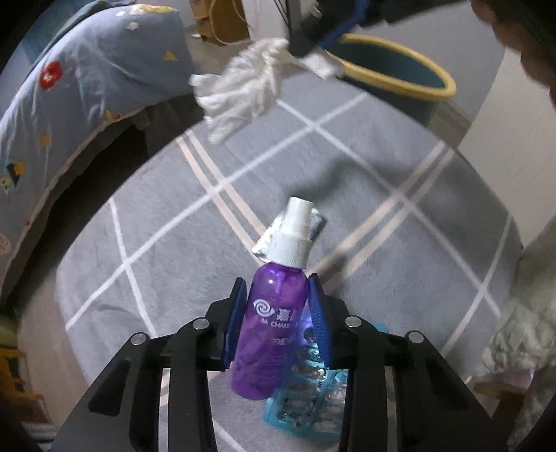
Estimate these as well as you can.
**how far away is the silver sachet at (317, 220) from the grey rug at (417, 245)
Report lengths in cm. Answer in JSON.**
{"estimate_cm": 9.0}

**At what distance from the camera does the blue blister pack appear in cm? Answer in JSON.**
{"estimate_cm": 10.9}

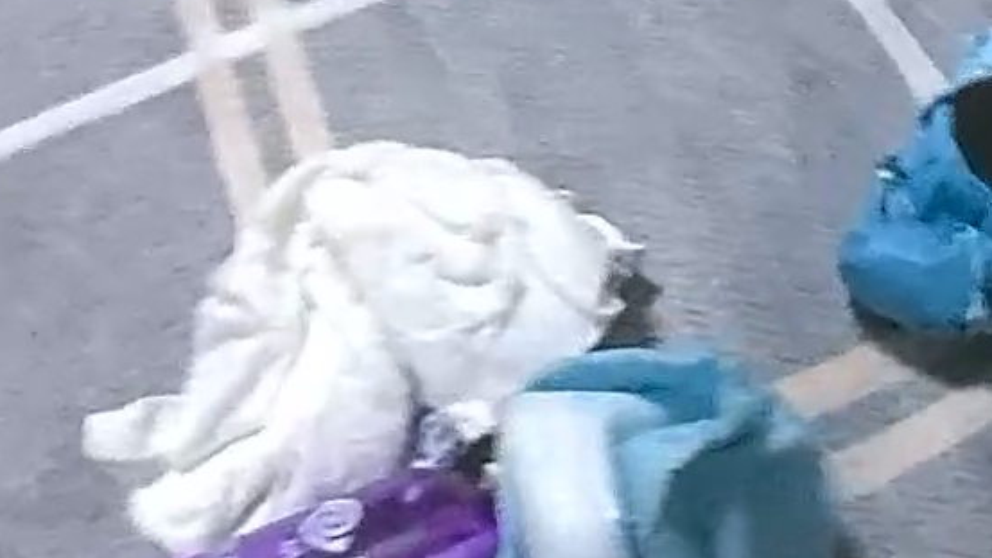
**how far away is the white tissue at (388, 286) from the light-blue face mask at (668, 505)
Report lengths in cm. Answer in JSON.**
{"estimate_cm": 7.1}

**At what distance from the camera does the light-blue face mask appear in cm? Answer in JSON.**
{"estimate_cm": 11.8}

